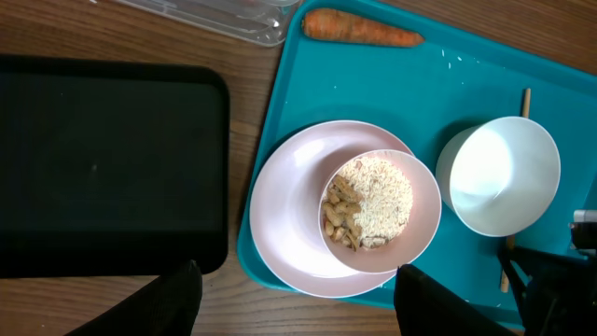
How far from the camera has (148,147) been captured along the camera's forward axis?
0.961 feet

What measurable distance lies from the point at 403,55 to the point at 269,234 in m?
0.23

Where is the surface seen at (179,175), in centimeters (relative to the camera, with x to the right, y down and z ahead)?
(-11.9, 0.6, 30.1)

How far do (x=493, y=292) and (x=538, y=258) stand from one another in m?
0.08

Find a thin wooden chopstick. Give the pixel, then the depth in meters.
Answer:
[527,101], 0.333 meters

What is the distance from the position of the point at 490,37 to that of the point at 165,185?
0.37m

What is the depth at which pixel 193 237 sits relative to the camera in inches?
12.29

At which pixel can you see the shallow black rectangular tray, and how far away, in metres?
(103,168), 0.291 metres

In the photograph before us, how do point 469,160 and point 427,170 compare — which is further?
point 469,160

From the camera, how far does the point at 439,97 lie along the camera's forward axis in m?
0.32

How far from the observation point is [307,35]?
279 millimetres

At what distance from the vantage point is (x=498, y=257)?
359 mm

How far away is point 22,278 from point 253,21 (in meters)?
0.34

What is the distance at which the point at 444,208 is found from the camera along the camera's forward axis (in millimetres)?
343

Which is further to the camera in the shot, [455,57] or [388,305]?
[388,305]

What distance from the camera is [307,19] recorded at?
27.1 cm

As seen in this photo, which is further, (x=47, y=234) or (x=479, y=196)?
(x=479, y=196)

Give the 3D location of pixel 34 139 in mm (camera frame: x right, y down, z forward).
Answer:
(-246, -28, 279)

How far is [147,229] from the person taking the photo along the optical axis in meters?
0.30
